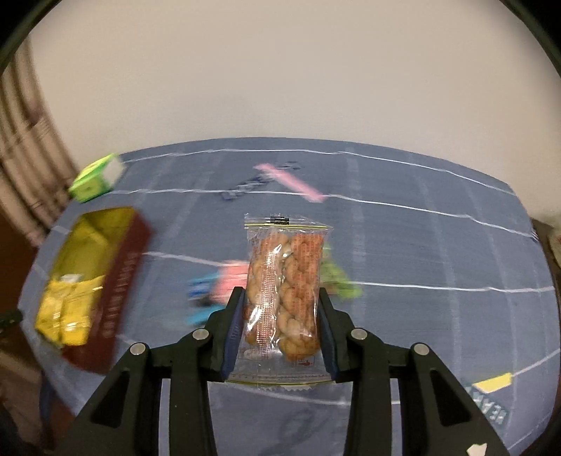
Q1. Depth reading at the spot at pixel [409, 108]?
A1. ~29.7 cm

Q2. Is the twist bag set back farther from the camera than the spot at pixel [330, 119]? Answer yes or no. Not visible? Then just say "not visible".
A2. no

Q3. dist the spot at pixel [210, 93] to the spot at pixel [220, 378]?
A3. ~47.5 cm

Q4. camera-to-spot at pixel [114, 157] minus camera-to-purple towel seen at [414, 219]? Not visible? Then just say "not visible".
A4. not visible

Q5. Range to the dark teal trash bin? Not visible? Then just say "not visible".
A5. not visible

